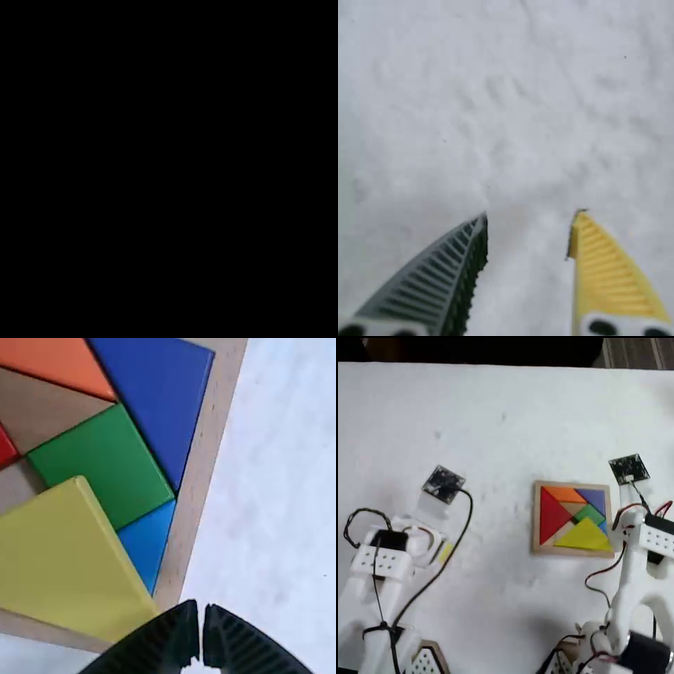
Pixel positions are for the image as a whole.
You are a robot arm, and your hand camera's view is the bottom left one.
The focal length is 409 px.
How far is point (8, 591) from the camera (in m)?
0.132
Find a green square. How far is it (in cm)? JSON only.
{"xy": [104, 460], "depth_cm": 13.5}
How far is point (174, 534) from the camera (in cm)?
14.3
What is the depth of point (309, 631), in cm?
16.2
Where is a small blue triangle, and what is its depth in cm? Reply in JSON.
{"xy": [144, 541], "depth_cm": 14.1}
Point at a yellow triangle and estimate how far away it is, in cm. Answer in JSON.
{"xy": [36, 564], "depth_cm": 13.2}
